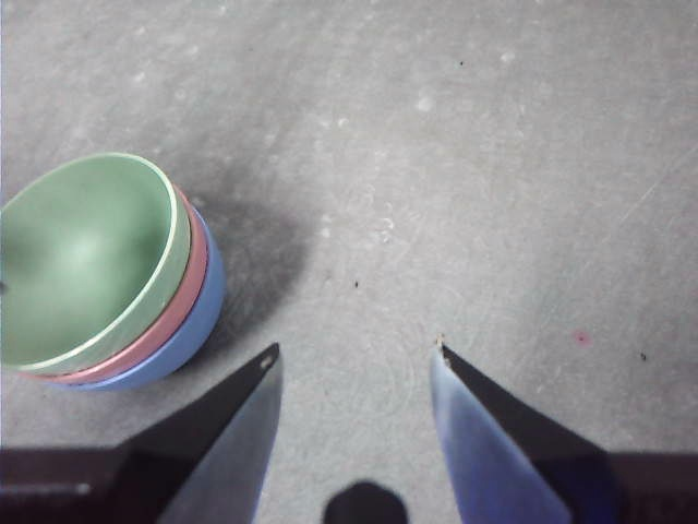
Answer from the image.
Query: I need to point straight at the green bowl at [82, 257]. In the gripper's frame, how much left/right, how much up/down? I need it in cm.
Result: Go 20.8 cm to the left and 6.1 cm down.
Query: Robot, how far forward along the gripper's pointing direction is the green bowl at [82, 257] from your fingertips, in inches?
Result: The green bowl at [82, 257]: 9.3 in.
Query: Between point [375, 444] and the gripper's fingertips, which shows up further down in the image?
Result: In the image, point [375, 444] appears further down.
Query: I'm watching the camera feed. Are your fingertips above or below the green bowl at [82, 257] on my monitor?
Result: In the photo, the fingertips are below the green bowl at [82, 257].
